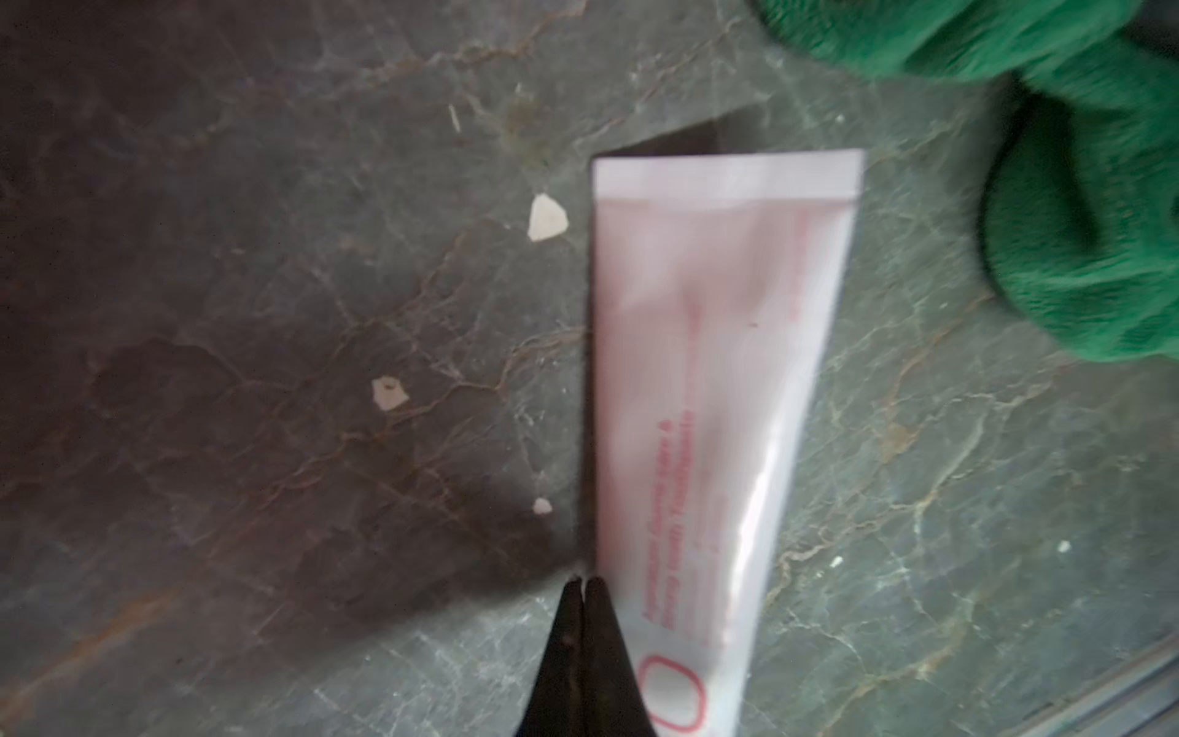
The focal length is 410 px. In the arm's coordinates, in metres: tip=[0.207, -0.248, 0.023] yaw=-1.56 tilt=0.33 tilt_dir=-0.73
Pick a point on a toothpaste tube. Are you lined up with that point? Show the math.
Toothpaste tube: at (722, 236)
Going straight down, the gripper lands at: (574, 559)
Offset right in the picture ≈ 0.028 m
Offset up in the picture ≈ 0.076 m
Picture right, in the arm's axes = (cos(yaw), sin(yaw)) = (cos(-1.56), sin(-1.56)) = (0.011, -1.000)
Picture up, in the arm's axes = (-sin(yaw), cos(yaw)) = (1.000, 0.011)
Move = offset right × picture right + offset up × picture up = 0.028 × (0.011, -1.000) + 0.076 × (1.000, 0.011) = (0.076, -0.027) m
Goal = tip + move = (0.207, -0.248) + (0.076, -0.027) = (0.283, -0.275) m
Length of the move = √(0.076² + (-0.027)²) = 0.081 m
Lined up (within 0.02 m)? 0.081 ≥ 0.02, so no
